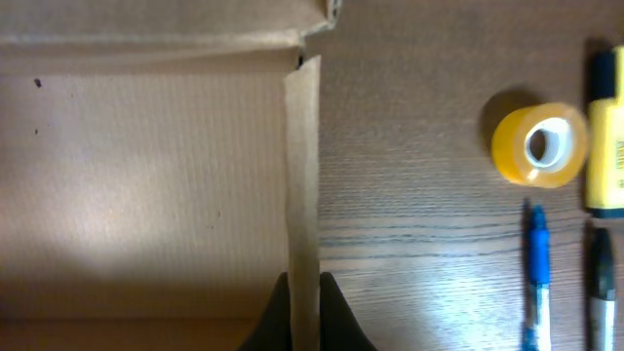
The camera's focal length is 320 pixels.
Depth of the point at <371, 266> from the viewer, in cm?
It's 21.1 centimeters away.
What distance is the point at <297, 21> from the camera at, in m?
About 0.195 meters from the camera.
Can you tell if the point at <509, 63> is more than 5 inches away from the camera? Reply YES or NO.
YES
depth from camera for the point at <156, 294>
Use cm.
The camera is 17.9 centimeters from the point at <156, 294>.
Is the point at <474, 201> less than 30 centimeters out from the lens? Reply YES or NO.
YES
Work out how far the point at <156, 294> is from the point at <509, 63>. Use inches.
About 10.6 inches, straight-line.
